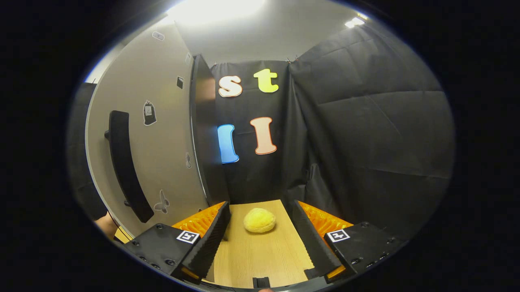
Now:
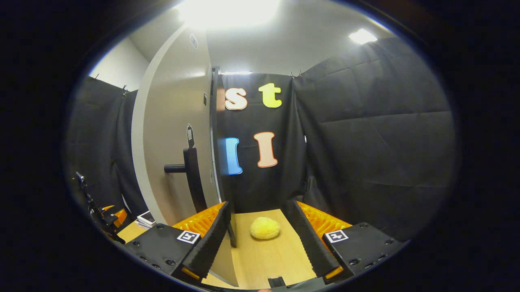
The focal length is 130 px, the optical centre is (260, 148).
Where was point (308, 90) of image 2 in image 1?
[304, 73]
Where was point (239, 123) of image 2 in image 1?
[234, 110]
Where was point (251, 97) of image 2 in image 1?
[246, 83]
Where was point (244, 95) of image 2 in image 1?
[239, 82]
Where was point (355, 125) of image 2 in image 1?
[356, 104]
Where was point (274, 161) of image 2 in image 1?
[273, 147]
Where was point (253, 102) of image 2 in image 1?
[248, 88]
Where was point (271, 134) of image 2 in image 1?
[268, 120]
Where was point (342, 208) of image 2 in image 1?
[347, 199]
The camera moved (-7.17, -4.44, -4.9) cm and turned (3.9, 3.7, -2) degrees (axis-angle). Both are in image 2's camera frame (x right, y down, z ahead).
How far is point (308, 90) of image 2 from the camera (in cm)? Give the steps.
In image 1: (304, 73)
Lens distortion: too large to triangulate
Depth: about 80.6 cm
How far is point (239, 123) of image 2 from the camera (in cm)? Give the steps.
In image 1: (234, 110)
Lens distortion: too large to triangulate
Depth: about 89.5 cm
